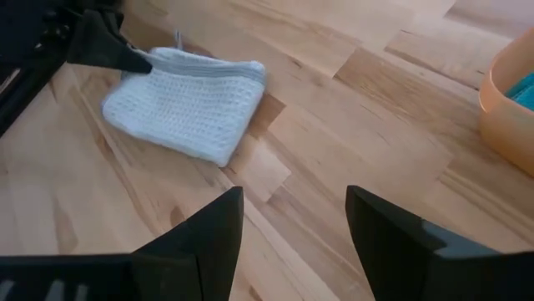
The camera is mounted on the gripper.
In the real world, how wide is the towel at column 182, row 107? Something like 0.101 metres.
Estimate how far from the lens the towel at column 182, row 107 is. I'd estimate 0.285 metres.
